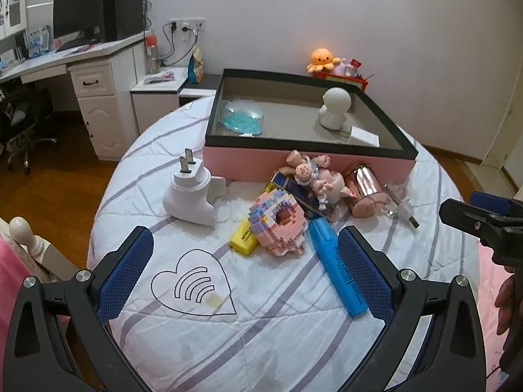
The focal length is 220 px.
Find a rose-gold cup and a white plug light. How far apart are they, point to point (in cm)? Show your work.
Rose-gold cup: pixel (364, 193), depth ≈ 21.3 cm
White plug light: pixel (190, 196), depth ≈ 19.4 cm
Offset in the image plane ≈ 17.6 cm
Depth offset = 21.3 − 19.4 = 1.9 cm
Distance = √(offset in the image plane² + depth offset²) = √(17.6² + 1.9²) = 17.7 cm
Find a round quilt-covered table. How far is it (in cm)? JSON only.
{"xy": [248, 342], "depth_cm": 12.7}
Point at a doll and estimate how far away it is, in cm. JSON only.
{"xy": [312, 178], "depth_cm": 21.7}
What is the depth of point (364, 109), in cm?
38.3
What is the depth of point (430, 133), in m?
1.595
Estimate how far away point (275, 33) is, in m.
1.251
